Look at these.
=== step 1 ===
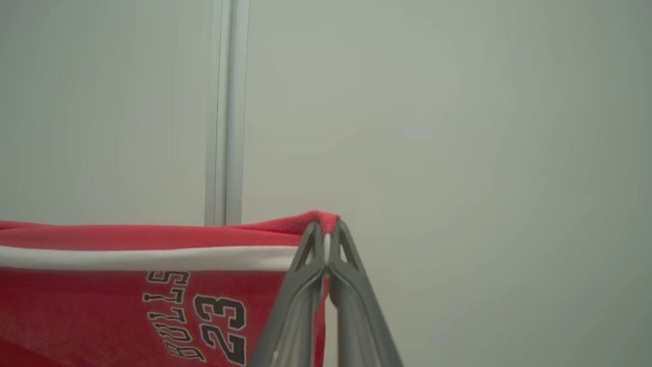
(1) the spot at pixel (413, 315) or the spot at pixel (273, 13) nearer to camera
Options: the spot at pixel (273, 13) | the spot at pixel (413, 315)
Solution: the spot at pixel (413, 315)
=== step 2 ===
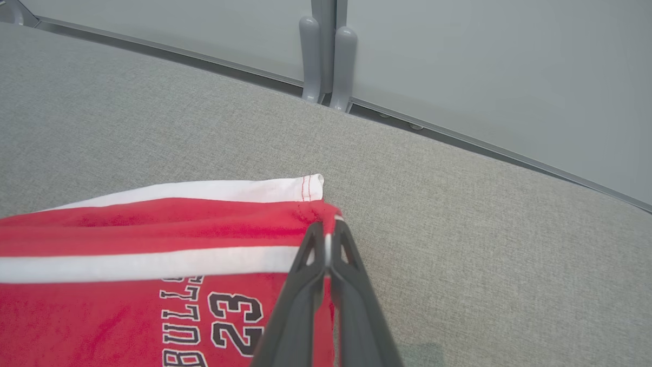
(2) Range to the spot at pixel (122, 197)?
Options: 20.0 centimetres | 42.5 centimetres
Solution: 20.0 centimetres
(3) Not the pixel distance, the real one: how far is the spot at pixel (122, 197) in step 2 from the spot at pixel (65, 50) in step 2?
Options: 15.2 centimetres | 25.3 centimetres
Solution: 25.3 centimetres
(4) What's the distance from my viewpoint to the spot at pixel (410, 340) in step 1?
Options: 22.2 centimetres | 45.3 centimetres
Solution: 45.3 centimetres
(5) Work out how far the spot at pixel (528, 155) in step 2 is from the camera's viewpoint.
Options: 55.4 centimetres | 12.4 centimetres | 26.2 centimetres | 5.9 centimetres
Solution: 55.4 centimetres
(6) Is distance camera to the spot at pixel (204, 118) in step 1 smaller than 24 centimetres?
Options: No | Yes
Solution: No
